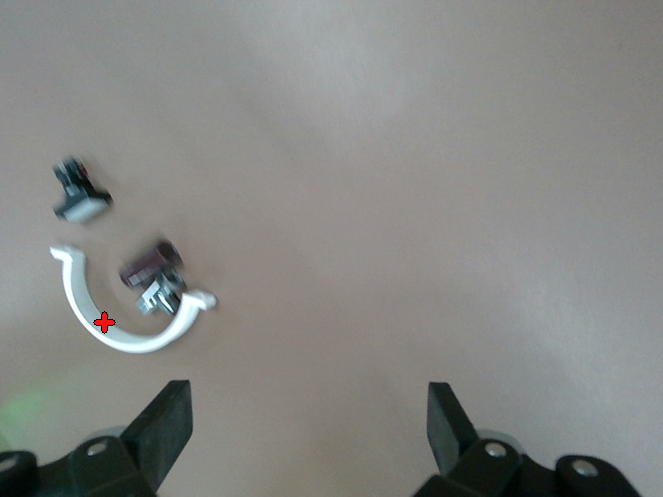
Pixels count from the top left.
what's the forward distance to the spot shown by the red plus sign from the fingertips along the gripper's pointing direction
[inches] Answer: Approx. 12.2 in
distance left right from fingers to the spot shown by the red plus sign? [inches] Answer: Left: 10.5 in
